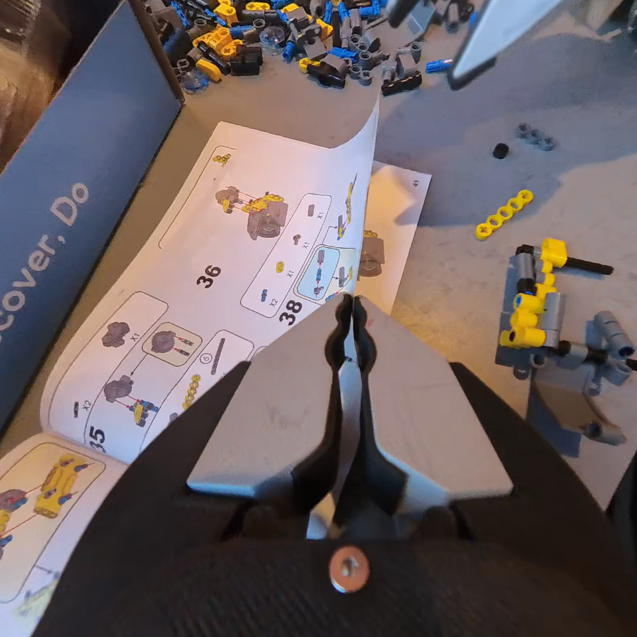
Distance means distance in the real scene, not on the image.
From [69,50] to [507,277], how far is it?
254 mm

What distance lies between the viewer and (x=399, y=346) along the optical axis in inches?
3.91

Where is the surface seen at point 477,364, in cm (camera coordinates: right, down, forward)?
(7.5, 2.2, 15.1)

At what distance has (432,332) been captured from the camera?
0.158 m

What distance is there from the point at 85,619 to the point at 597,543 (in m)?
0.079

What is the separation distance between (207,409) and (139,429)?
77 millimetres

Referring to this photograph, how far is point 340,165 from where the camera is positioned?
7.61 inches

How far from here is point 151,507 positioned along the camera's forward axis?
63 mm

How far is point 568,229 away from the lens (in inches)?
6.63

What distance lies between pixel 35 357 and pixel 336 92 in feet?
0.688

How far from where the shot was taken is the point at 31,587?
0.121m

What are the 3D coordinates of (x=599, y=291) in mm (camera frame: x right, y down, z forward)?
(141, -13, 156)

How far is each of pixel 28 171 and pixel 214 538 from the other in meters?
0.152

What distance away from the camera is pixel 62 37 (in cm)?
17.2

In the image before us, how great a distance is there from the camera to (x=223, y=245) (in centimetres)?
17.7

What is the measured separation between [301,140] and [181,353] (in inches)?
5.37

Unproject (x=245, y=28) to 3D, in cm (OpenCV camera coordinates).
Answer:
(-4.3, -18.0, 22.6)

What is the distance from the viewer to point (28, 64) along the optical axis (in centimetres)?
15.0
